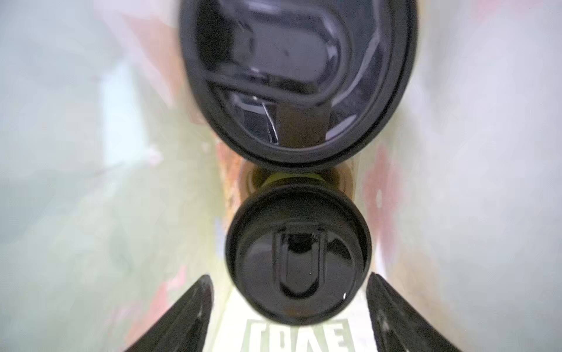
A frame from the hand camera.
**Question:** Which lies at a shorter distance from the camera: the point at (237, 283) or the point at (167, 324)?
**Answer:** the point at (167, 324)

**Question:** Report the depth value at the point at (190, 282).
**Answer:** 24.0 centimetres

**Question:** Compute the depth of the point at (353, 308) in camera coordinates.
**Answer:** 8.1 centimetres

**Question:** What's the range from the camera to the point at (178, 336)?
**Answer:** 6.7 centimetres

